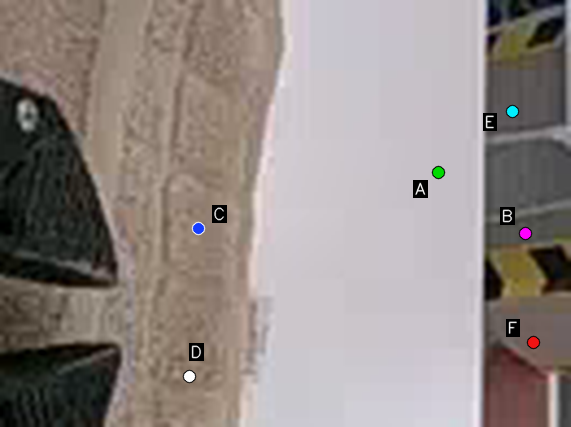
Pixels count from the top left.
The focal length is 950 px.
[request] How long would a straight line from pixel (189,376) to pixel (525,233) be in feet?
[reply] 6.6
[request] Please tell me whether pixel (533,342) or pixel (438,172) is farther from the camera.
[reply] pixel (533,342)
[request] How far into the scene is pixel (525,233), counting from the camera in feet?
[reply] 7.2
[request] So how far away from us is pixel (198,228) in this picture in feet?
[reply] 0.9
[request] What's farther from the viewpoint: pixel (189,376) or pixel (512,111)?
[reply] pixel (512,111)
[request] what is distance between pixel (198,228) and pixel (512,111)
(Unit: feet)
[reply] 7.1
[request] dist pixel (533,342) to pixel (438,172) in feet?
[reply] 7.5
